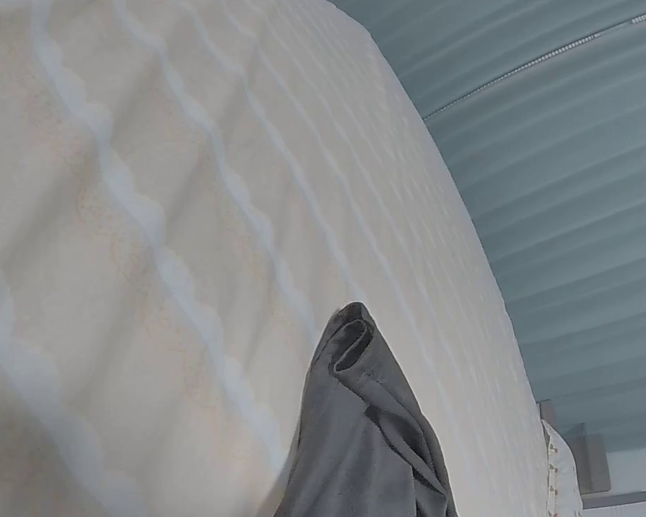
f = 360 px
**Question:** What distance is pixel column 198, row 290 from the camera at in millimetres? Digits only.
**Answer:** 159

**Question:** Which object has the greater depth, pixel column 46, row 471 or pixel column 415, row 498?
**Answer:** pixel column 415, row 498

**Question:** What's the distance to pixel column 458, row 72 from the camera position in millimetres? Digits only.
**Answer:** 1304

**Question:** Which is further off, pixel column 431, row 88 or pixel column 206, row 464?
**Answer:** pixel column 431, row 88

**Question:** What's the distance to pixel column 165, row 496 from the camera position in millimetres? Digits only.
**Answer:** 102

**Question:** In the actual world, pixel column 46, row 471 is how far from pixel column 198, row 290 in millimetres? Digits only.
**Answer:** 99

